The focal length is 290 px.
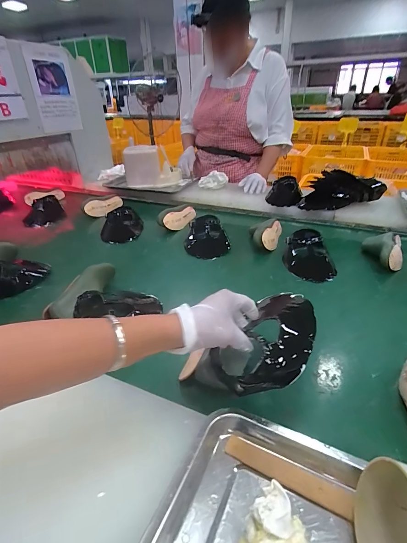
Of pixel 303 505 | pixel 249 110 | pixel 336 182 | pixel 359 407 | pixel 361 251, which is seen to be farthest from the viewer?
pixel 249 110

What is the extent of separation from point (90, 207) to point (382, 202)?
1070 millimetres

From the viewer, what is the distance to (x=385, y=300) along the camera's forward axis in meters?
0.655

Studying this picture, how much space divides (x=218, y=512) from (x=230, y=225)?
99.2 cm

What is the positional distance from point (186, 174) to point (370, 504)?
1.327m

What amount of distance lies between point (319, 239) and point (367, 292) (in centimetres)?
18.7

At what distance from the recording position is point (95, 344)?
0.274 meters

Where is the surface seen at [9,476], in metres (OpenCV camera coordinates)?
(-0.222, 0.234, 0.334)

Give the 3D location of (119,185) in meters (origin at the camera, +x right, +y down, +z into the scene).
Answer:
(-0.409, -0.416, 1.418)

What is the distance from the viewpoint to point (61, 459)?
1.138 ft

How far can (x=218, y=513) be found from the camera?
287 mm

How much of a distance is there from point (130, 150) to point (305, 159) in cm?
131.4

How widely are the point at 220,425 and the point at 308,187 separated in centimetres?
94.4

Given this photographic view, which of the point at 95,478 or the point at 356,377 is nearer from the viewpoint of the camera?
the point at 95,478

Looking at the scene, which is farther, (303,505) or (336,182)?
(336,182)

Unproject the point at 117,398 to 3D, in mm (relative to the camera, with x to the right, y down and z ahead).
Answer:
(-121, 179, 410)

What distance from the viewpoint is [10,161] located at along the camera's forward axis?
1.149 m

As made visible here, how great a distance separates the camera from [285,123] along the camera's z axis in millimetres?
1202

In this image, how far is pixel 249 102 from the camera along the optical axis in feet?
3.812

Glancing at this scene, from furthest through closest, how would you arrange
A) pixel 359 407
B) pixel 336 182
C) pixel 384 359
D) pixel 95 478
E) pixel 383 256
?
pixel 336 182, pixel 383 256, pixel 384 359, pixel 359 407, pixel 95 478

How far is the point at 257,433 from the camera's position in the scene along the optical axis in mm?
343

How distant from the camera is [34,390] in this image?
0.262 meters

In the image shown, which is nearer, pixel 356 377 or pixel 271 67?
pixel 356 377
